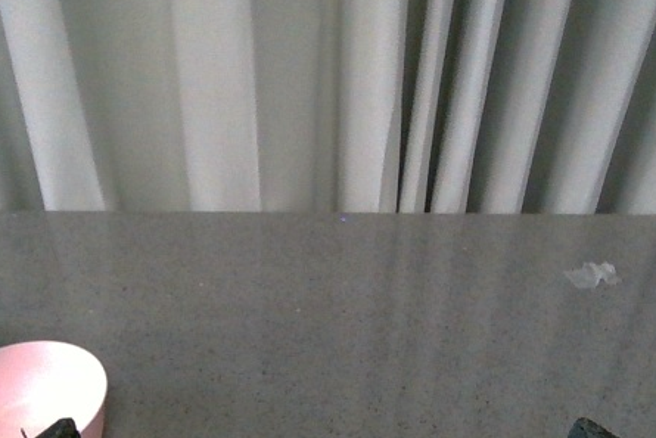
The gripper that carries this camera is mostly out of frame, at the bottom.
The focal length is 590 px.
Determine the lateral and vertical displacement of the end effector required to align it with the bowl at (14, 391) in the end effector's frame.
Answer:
left: 7.9 inches; down: 7.9 inches
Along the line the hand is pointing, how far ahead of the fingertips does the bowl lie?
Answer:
10.3 inches
